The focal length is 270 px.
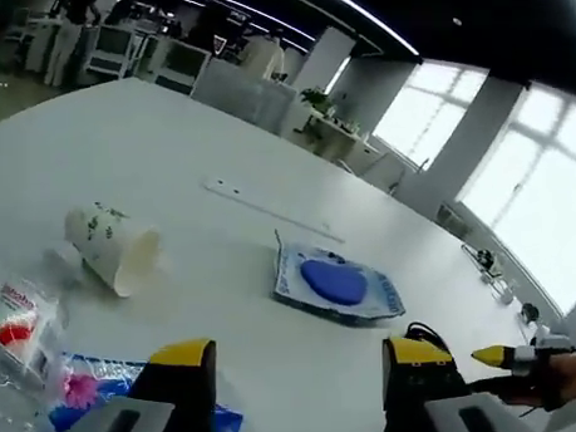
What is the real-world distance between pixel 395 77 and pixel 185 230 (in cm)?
522.2

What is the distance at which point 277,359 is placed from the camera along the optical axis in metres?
0.234

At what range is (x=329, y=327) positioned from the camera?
305 millimetres

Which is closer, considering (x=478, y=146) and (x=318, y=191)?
(x=318, y=191)

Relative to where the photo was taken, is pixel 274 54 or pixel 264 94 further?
pixel 274 54

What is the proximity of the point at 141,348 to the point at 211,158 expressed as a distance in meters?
0.429

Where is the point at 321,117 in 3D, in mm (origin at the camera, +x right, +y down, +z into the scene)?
(422, -1261, 3208)

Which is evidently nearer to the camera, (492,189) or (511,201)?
(511,201)

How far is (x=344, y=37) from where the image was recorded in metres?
4.823

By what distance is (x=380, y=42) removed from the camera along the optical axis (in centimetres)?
425.1

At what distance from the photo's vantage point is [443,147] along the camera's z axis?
2.792 m

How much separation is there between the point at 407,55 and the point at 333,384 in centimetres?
548.8

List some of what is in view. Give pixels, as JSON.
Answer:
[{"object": "blue packet", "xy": [90, 387]}]

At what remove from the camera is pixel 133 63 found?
90.88 inches

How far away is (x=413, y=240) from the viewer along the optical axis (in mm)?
806

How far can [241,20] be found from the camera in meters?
2.621

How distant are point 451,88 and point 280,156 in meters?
3.574

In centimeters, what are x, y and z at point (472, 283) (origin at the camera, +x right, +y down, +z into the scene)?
(70.2, 25.2, 80.9)
